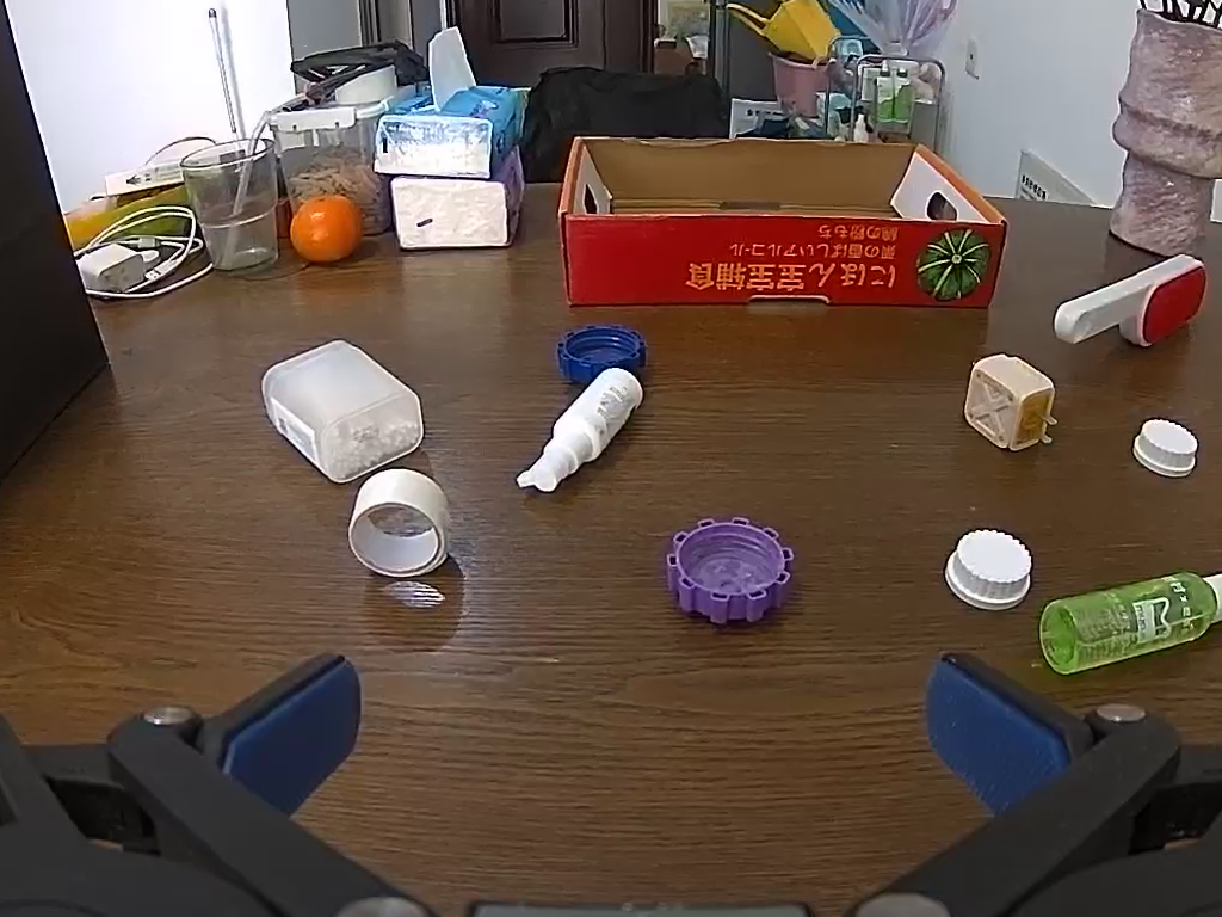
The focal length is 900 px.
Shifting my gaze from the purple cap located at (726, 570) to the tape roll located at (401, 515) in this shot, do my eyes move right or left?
left

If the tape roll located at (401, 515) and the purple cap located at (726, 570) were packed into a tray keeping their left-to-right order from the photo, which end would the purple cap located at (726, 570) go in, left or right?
right

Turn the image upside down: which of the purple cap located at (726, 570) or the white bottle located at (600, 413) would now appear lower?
the white bottle

